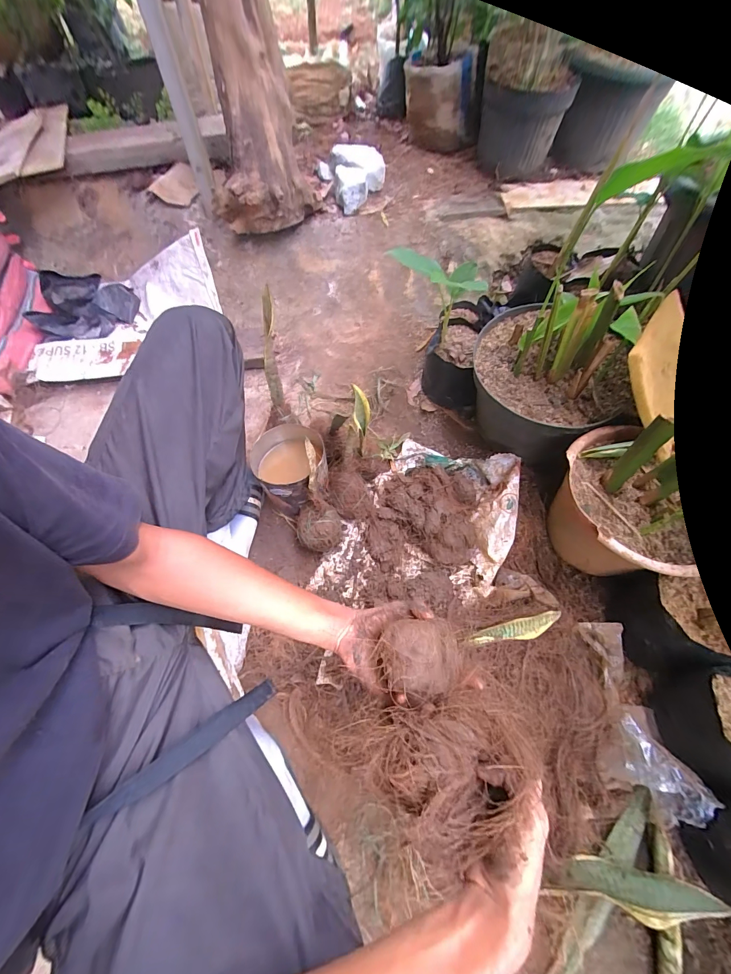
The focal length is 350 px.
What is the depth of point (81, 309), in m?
1.058
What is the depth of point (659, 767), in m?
0.487
